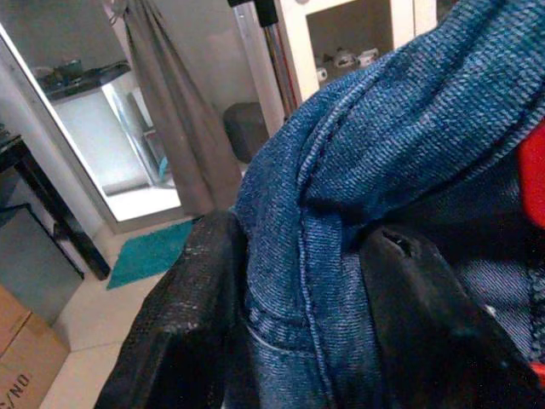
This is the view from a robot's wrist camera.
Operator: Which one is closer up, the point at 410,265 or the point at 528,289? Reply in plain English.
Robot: Between the point at 410,265 and the point at 528,289, the one closer to the camera is the point at 410,265.
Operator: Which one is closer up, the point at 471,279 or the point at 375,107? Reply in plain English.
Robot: Between the point at 471,279 and the point at 375,107, the one closer to the camera is the point at 375,107.
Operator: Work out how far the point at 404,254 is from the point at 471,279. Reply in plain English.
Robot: The distance separating the point at 404,254 and the point at 471,279 is roughly 3.4 cm.
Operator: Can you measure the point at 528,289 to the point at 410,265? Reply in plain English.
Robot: The vector from the point at 528,289 to the point at 410,265 has a length of 4.7 cm.
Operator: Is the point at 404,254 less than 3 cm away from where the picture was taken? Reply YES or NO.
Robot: NO
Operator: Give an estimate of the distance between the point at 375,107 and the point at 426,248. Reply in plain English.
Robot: The direct distance between the point at 375,107 and the point at 426,248 works out to 3.4 cm.
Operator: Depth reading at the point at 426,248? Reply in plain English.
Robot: The distance from the camera to the point at 426,248 is 7.9 cm.
